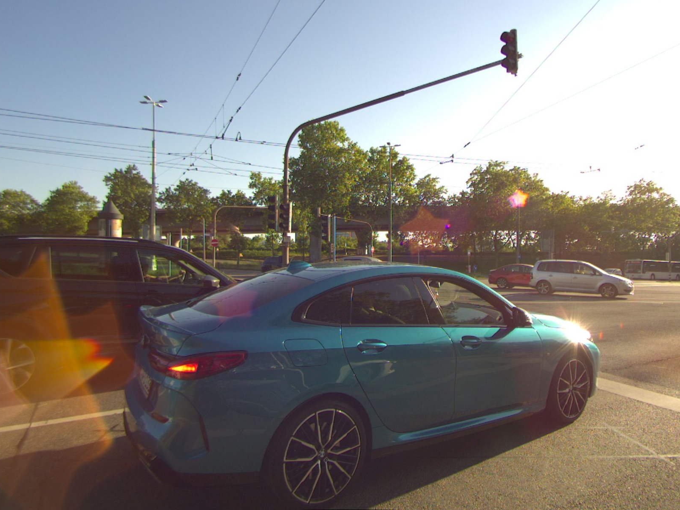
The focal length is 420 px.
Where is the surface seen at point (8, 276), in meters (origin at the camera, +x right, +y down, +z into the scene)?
(-3.50, 0.22, 4.52)

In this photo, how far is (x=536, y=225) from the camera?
2654 inches

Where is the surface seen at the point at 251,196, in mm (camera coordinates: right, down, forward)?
(-11524, -7269, 55001)

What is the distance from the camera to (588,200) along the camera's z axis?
7134 cm

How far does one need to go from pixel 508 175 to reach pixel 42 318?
2876 inches

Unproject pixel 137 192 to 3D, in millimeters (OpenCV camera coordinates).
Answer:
(-34042, -10111, 71778)

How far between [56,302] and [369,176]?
49706 millimetres

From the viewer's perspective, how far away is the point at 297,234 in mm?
70348

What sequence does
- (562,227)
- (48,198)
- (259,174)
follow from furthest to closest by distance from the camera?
(48,198), (562,227), (259,174)

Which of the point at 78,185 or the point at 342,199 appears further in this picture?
the point at 78,185

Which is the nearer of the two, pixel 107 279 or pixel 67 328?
pixel 67 328

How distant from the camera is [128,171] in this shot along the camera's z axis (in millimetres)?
70302

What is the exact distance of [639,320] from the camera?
10.4 metres

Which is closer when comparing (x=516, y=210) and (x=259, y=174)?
(x=259, y=174)

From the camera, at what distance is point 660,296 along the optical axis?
17.6 meters

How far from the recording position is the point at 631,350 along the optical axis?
685cm

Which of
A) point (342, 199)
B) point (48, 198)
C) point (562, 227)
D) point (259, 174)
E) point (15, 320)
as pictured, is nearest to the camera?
point (15, 320)

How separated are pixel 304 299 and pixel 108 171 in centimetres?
7585

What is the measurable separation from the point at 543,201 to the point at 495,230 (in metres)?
10.7

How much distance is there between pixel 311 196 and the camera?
171 ft

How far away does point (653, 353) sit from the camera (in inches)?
264

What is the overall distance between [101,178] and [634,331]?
75.0 metres

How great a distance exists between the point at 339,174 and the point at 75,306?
1655 inches
